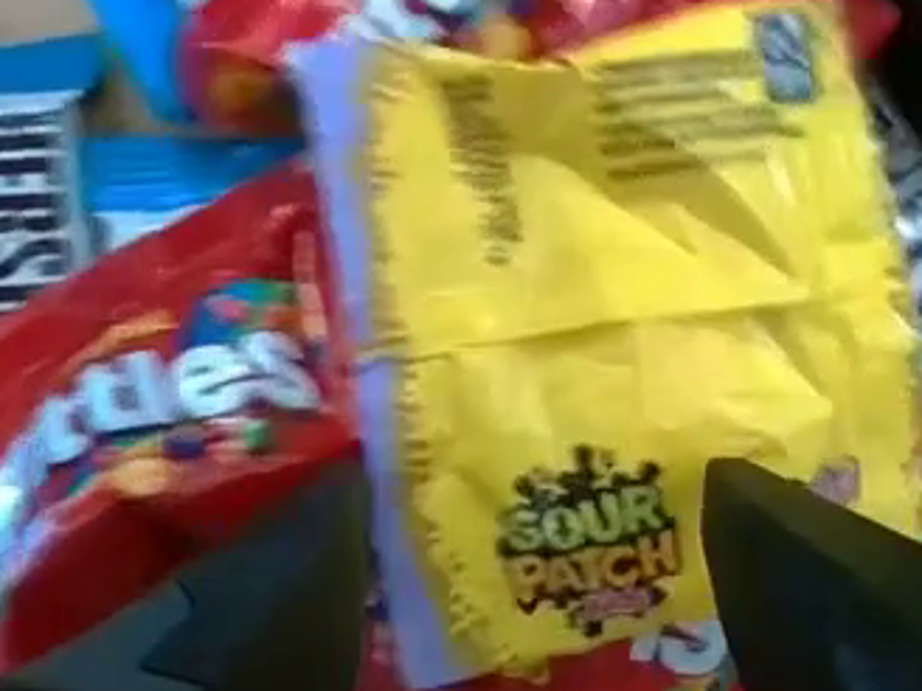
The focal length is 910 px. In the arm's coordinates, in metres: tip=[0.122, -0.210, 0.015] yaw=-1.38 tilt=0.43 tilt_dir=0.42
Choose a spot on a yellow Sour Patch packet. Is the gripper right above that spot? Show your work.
Yellow Sour Patch packet: at (619, 341)
Where the gripper would land: (554, 492)
Offset right in the picture ≈ 0.008 m
Offset up in the picture ≈ 0.019 m
Picture right, in the arm's axes = (cos(yaw), sin(yaw)) = (cos(-1.38), sin(-1.38)) = (0.190, -0.982)
Picture up, in the arm's axes = (-sin(yaw), cos(yaw)) = (0.982, 0.190)
Move = offset right × picture right + offset up × picture up = 0.008 × (0.190, -0.982) + 0.019 × (0.982, 0.190) = (0.020, -0.004) m
Goal = tip + move = (0.122, -0.210) + (0.020, -0.004) = (0.142, -0.214) m
Distance to move = √(0.020² + (-0.004)²) = 0.02040 m
Lined up (within 0.02 m)? 0.02040 ≥ 0.02, so no
